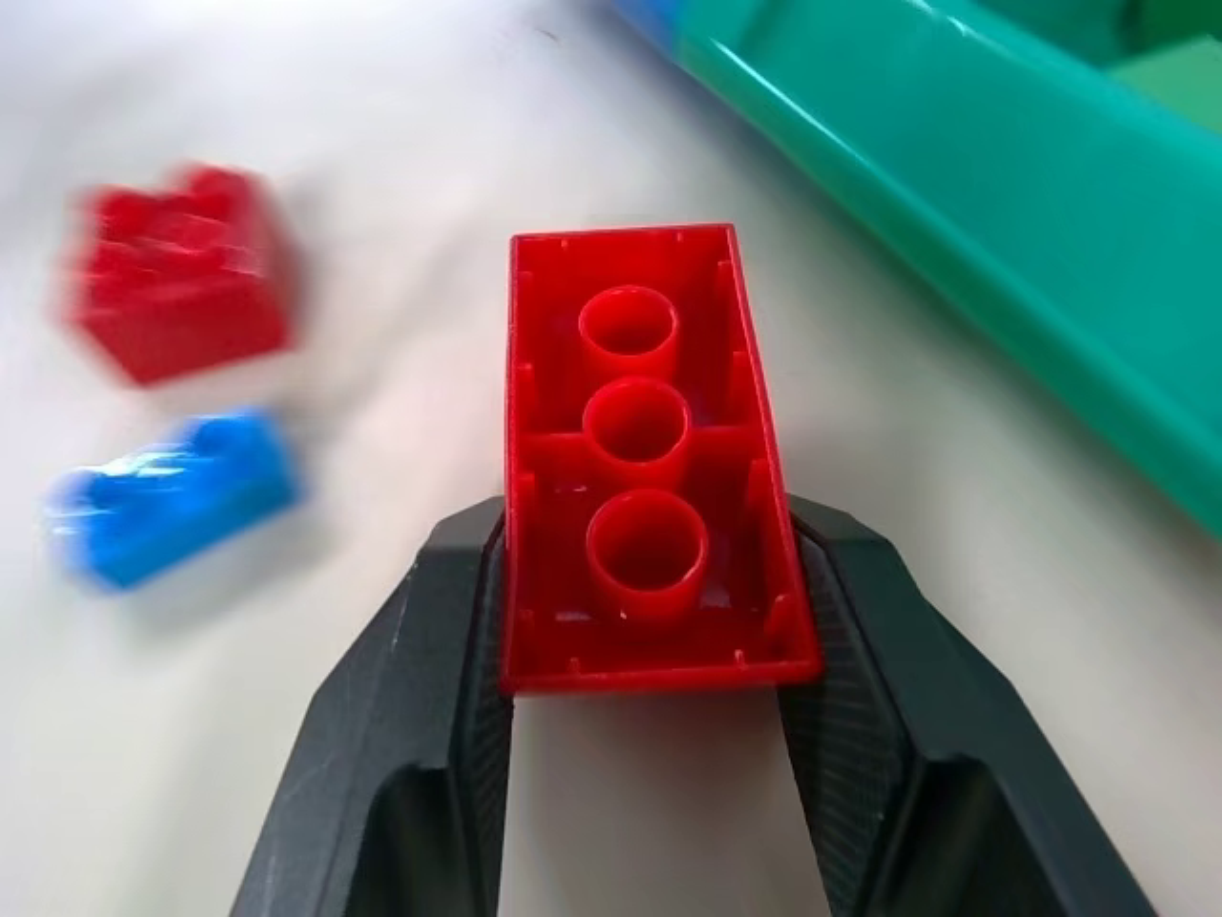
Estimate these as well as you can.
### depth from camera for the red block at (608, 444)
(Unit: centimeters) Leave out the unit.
9.1

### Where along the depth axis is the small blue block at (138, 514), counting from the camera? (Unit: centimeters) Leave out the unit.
11.2

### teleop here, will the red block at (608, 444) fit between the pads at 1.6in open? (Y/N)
Y

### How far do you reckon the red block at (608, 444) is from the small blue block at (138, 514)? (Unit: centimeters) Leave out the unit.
7.3

